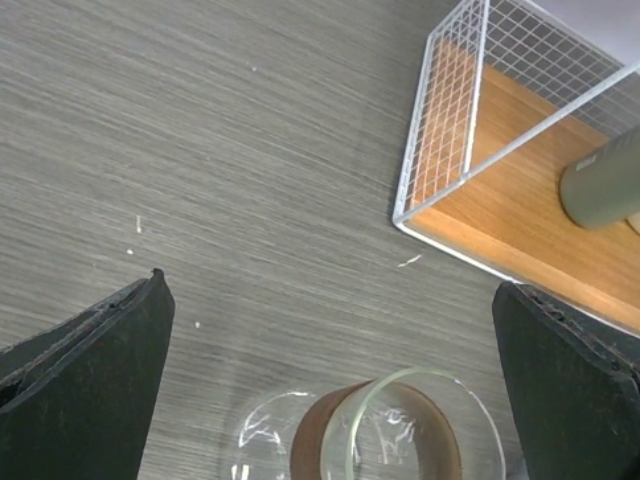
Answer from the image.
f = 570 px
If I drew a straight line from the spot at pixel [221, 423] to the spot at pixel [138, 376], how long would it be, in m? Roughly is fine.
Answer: 0.20 m.
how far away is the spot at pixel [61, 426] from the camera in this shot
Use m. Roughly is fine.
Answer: 0.09 m.
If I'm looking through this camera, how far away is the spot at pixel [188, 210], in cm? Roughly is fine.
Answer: 35 cm.
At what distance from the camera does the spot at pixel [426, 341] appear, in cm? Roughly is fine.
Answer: 39 cm.
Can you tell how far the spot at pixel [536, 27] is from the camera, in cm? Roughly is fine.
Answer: 55 cm.
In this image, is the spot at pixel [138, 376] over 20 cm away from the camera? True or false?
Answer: False.
